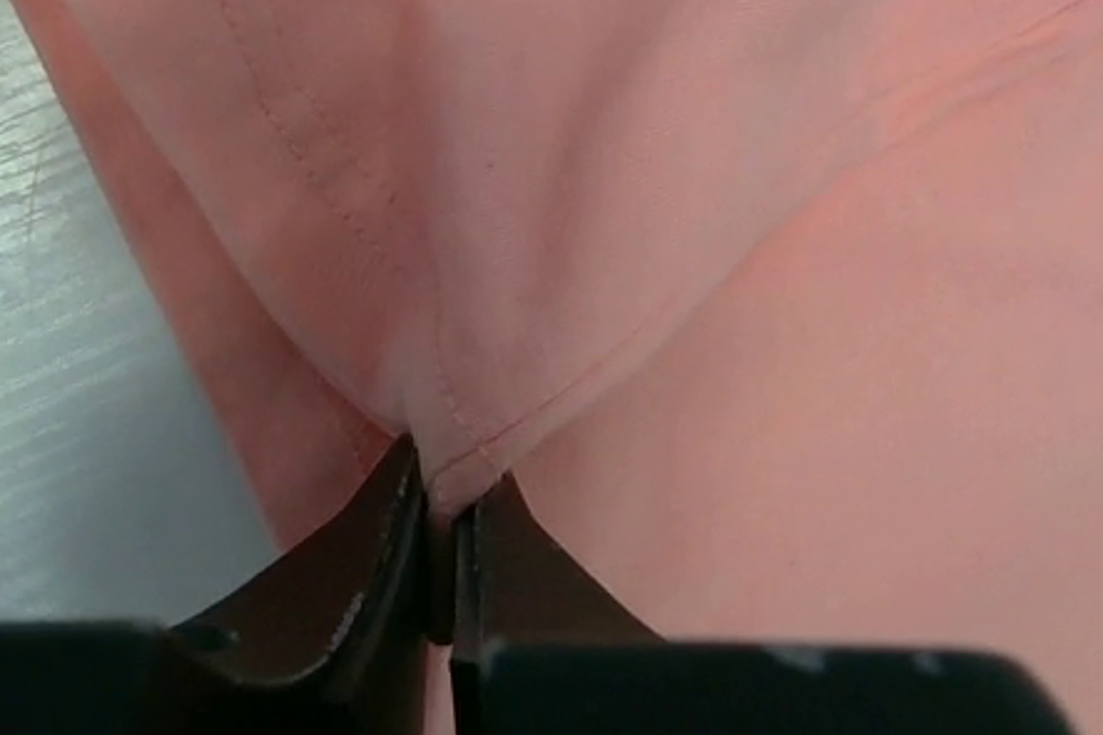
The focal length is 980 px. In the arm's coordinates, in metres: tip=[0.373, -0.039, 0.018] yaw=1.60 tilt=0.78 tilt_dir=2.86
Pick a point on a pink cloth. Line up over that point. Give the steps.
Pink cloth: at (743, 135)
Spot straight below the gripper: (433, 440)
Offset right in the picture ≈ 0.049 m
Offset up in the picture ≈ 0.050 m
Picture right, in the arm's axes = (cos(yaw), sin(yaw)) = (cos(1.60), sin(1.60)) = (-0.029, 1.000)
Picture up, in the arm's axes = (-sin(yaw), cos(yaw)) = (-1.000, -0.029)
Move = offset right × picture right + offset up × picture up = 0.049 × (-0.029, 1.000) + 0.050 × (-1.000, -0.029) = (-0.051, 0.048) m
Goal = tip + move = (0.373, -0.039) + (-0.051, 0.048) = (0.322, 0.009) m
Distance to move = √((-0.051)² + 0.048²) = 0.070 m
Already lined up (within 0.02 m)? 0.070 ≥ 0.02, so no
